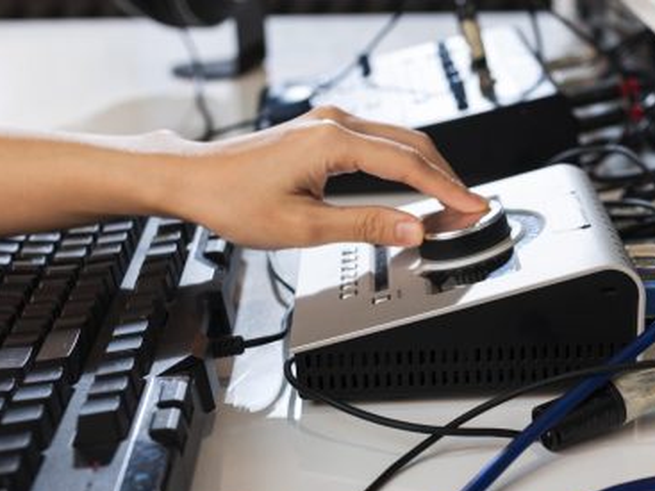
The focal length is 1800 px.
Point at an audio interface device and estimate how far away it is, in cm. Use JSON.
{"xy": [470, 295], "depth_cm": 70.7}
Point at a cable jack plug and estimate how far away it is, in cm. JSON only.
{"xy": [611, 407], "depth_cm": 68.3}
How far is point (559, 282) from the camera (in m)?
0.699
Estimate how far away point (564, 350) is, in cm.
71.1
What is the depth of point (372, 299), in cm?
72.7
